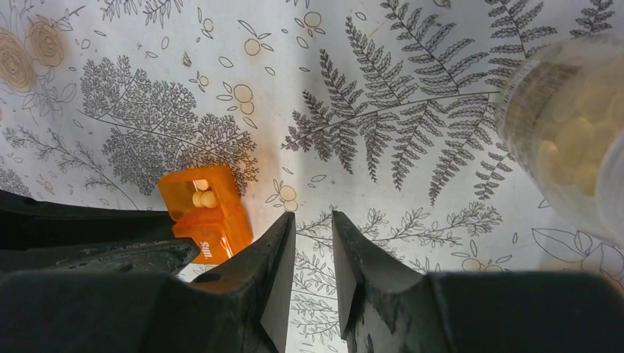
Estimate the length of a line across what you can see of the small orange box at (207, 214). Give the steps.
Real span ≈ 4.3 cm
Endpoints: (174, 225), (241, 203)
Span in the image = √((241 - 174)² + (225 - 203)²) = 71 px
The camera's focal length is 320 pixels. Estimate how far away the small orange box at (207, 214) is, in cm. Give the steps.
Depth = focal length · real span / span in the image = 320 · 4.3 / 71 = 19.4 cm
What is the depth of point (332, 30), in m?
0.14
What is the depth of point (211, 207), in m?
0.18
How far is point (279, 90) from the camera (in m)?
0.16
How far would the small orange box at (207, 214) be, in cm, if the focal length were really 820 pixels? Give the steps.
Depth = focal length · real span / span in the image = 820 · 4.3 / 71 = 49.7 cm
